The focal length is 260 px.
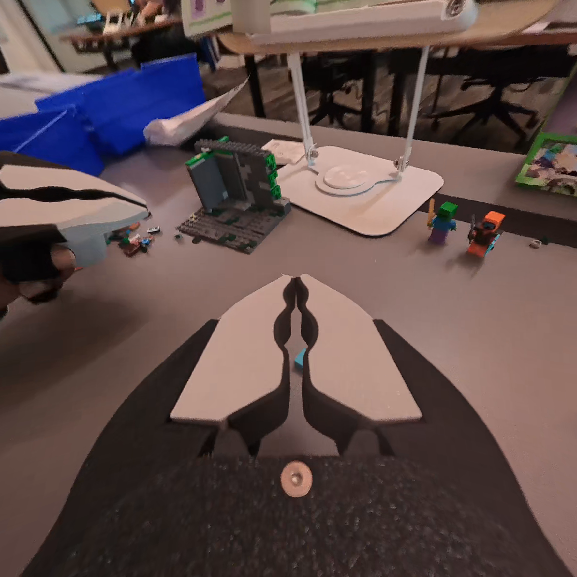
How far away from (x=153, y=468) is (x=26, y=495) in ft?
0.707

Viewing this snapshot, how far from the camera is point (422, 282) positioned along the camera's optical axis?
0.814 ft

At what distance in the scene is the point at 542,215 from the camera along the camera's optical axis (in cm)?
28.7

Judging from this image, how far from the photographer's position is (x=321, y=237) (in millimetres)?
314

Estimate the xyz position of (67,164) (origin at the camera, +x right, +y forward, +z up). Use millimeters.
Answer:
(-355, 440, 202)

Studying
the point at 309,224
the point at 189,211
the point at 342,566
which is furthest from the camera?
the point at 189,211

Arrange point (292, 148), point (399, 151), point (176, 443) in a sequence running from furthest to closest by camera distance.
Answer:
1. point (292, 148)
2. point (399, 151)
3. point (176, 443)

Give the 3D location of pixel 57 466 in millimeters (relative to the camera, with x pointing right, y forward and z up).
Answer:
(-162, 187, -124)

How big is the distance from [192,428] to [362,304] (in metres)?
0.203

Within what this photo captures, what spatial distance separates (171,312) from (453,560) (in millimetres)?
270

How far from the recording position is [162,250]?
0.339m

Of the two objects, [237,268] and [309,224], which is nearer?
[237,268]

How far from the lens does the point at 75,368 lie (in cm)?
23.9

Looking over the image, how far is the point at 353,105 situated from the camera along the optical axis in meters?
2.631

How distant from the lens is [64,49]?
4.708m

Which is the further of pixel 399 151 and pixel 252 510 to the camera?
pixel 399 151

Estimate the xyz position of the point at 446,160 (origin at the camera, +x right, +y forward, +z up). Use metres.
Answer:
(0.238, 0.392, 0.194)

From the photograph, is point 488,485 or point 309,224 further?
point 309,224

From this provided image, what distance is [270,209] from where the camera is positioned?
0.356 m

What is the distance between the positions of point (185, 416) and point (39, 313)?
1.098ft

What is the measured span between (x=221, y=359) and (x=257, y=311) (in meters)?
0.025

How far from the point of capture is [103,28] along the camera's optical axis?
2.542 metres
